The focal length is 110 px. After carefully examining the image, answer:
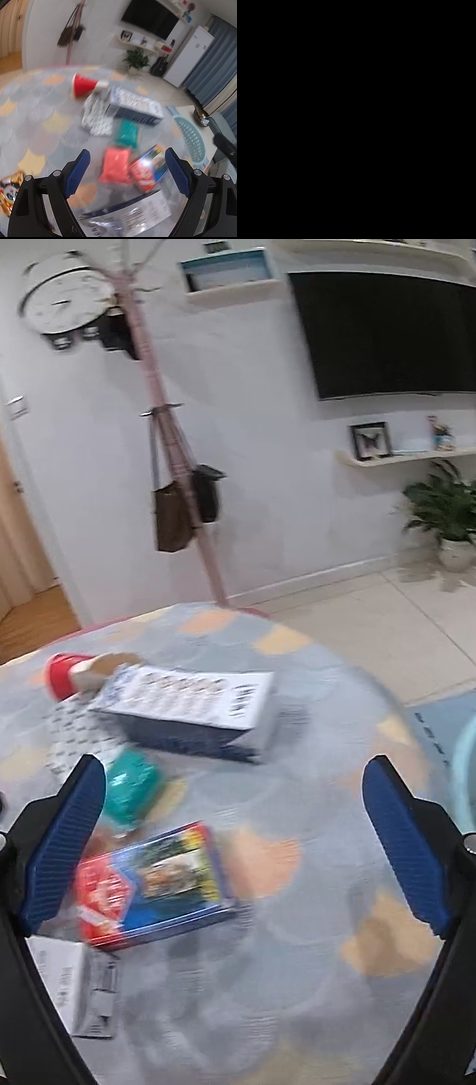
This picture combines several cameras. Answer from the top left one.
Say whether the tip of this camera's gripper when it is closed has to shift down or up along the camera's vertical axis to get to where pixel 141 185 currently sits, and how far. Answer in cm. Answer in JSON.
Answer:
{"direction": "down", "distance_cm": 7.2}

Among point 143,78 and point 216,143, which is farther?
point 143,78

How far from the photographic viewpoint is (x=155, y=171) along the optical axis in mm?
179

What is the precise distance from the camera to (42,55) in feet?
3.57

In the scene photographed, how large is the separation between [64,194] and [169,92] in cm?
243.2

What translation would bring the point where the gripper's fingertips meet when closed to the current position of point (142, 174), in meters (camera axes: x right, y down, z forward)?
(0.029, 0.056, 0.041)

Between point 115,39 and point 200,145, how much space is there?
1.74 metres

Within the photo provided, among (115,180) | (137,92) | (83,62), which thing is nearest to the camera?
(115,180)

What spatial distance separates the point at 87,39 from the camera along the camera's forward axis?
1.24 metres

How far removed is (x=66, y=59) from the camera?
1.21 m

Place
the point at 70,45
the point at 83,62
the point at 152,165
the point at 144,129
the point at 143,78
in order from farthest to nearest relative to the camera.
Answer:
1. the point at 143,78
2. the point at 83,62
3. the point at 70,45
4. the point at 144,129
5. the point at 152,165

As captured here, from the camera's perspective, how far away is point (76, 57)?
1417 millimetres

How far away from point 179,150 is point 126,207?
205mm

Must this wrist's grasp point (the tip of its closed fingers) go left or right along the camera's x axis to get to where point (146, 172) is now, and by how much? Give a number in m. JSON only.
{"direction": "right", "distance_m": 0.036}

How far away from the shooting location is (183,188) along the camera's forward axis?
6.0 centimetres

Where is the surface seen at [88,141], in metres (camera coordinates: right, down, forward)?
(-0.054, 0.041, 0.193)

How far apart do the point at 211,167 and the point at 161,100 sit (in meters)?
1.40

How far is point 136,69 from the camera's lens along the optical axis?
6.047ft

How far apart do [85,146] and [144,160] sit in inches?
4.21

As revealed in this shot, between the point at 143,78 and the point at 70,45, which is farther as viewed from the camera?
the point at 143,78

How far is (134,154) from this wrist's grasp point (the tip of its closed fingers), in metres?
0.09

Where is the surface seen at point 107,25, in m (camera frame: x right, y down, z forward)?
(-0.182, -1.311, 1.179)

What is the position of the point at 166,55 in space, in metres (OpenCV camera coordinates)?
(1.053, -1.425, 2.064)

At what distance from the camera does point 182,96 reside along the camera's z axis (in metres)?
2.29

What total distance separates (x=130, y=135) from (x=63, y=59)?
165.9cm

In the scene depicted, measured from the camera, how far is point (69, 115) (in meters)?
0.21
